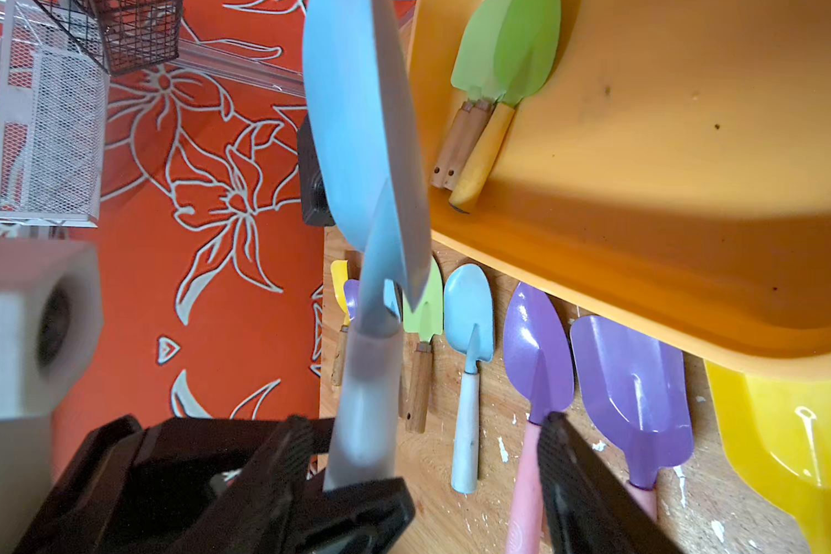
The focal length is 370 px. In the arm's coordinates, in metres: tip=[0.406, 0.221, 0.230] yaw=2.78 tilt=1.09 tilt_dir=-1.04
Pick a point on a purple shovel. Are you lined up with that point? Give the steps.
Purple shovel: pixel (633, 376)
Spot straight below the gripper: (731, 348)
Offset right in the picture ≈ -0.052 m
Offset up in the picture ≈ -0.024 m
Picture right, in the arm's axes = (cos(yaw), sin(yaw)) = (cos(2.78), sin(2.78)) = (-0.935, 0.354)
Picture up, in the arm's axes = (-sin(yaw), cos(yaw)) = (-0.354, -0.935)
Move = offset right · picture right + offset up · picture up = -0.052 · (-0.935, 0.354) + (-0.024) · (-0.354, -0.935) = (0.057, 0.004) m
New position = tip + move = (0.406, 0.221) + (0.057, 0.004) = (0.463, 0.225) m
Length of the move = √(0.057² + 0.004²) = 0.057 m
Lined up (within 0.02 m)? 0.057 ≥ 0.02, so no
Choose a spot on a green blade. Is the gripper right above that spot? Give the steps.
Green blade: pixel (526, 45)
Spot straight below the gripper: (731, 348)
Offset right in the picture ≈ -0.123 m
Offset up in the picture ≈ 0.225 m
Picture right, in the arm's axes = (cos(yaw), sin(yaw)) = (cos(2.78), sin(2.78)) = (-0.935, 0.354)
Picture up, in the arm's axes = (-sin(yaw), cos(yaw)) = (-0.354, -0.935)
Move = offset right · picture right + offset up · picture up = -0.123 · (-0.935, 0.354) + 0.225 · (-0.354, -0.935) = (0.035, -0.254) m
New position = tip + move = (0.406, 0.221) + (0.035, -0.254) = (0.441, -0.033) m
Length of the move = √(0.035² + (-0.254)²) = 0.256 m
Lined up (within 0.02 m)? 0.256 ≥ 0.02, so no
